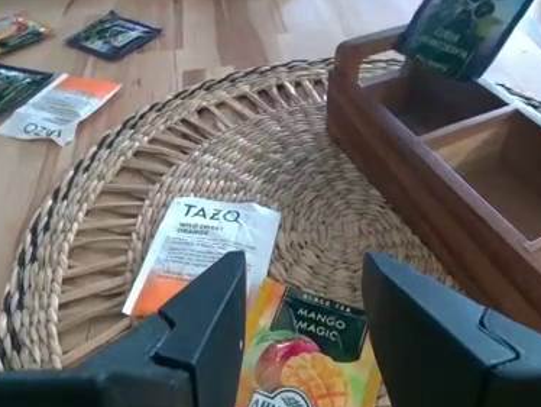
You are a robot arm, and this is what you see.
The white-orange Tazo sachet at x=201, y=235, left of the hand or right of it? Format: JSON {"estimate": "left"}
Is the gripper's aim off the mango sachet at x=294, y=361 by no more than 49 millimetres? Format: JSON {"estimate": false}
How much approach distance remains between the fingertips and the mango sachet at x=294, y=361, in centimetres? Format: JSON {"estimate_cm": 7.2}
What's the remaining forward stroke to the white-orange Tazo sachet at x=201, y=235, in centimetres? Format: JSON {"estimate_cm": 13.8}
